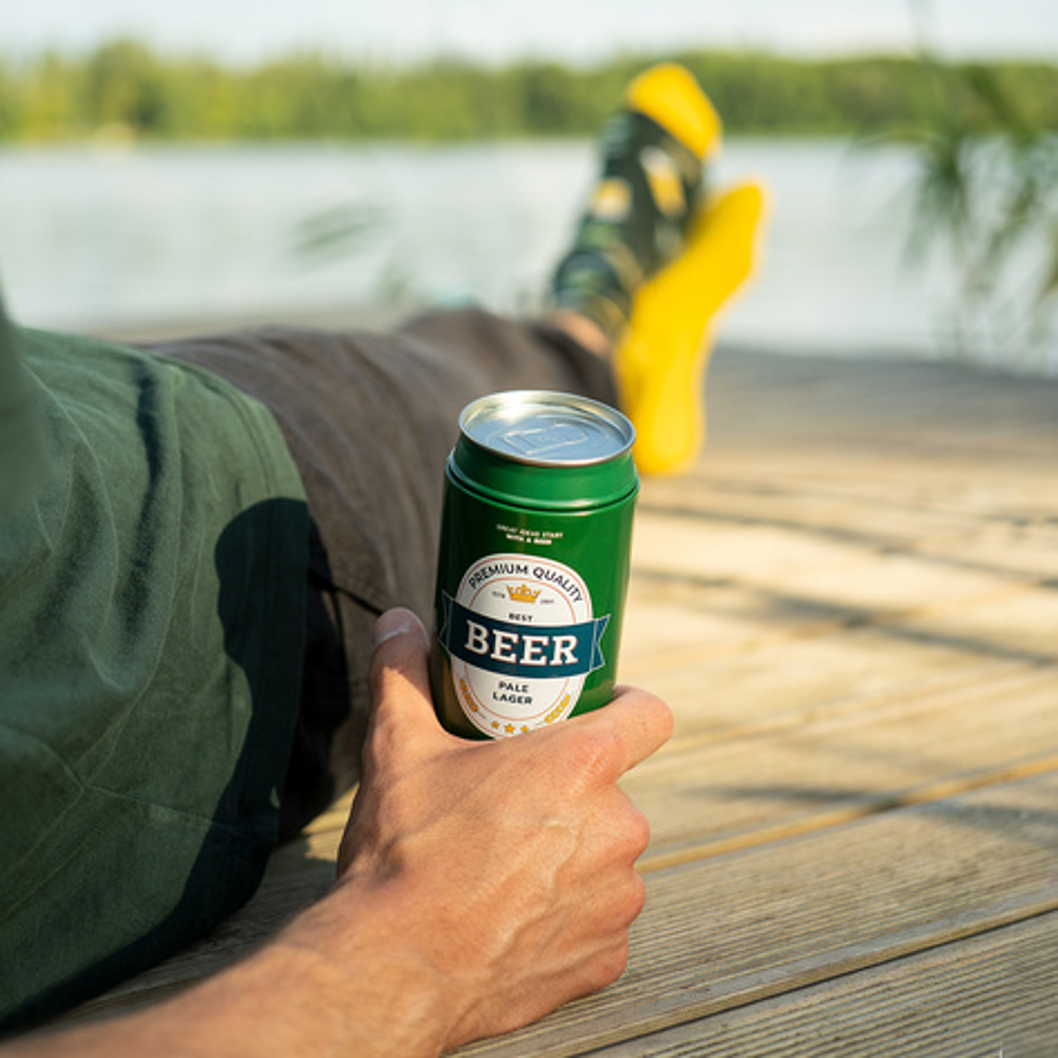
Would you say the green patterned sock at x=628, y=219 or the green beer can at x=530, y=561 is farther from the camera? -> That's the green patterned sock.
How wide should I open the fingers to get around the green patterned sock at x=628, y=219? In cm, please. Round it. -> That'd be about 9 cm.
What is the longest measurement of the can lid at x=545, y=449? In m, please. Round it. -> It measures roughly 0.06 m.
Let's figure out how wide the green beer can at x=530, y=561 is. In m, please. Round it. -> Looks like 0.06 m.
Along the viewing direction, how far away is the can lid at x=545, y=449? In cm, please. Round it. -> Somewhere near 57 cm.
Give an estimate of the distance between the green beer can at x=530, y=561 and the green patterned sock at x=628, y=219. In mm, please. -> About 958 mm.
